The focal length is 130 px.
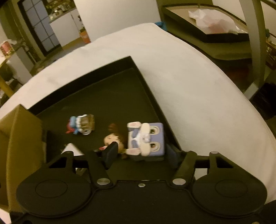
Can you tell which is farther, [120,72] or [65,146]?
[120,72]

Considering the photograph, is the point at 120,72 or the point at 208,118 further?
the point at 120,72

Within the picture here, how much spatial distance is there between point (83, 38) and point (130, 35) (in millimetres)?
1781

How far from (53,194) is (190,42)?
49.3 cm

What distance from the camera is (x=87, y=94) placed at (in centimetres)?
26.1

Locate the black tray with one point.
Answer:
[138,69]

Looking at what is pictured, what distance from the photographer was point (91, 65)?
1.196ft

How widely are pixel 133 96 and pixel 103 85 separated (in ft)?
0.269

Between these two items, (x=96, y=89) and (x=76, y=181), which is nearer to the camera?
(x=76, y=181)

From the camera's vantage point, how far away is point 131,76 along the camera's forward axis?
0.263m

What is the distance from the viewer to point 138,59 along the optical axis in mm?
318

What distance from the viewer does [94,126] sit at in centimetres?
21.1

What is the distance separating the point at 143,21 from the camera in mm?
1257

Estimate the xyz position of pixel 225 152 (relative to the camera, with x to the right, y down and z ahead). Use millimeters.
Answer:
(116, 53, 145)

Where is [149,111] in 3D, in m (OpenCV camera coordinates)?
(0.012, -0.004, 0.209)

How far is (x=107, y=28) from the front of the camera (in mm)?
1206

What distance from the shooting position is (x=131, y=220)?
0.034 meters

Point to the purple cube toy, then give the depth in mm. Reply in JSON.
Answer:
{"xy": [146, 140], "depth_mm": 144}

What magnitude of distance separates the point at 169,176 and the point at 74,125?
171mm
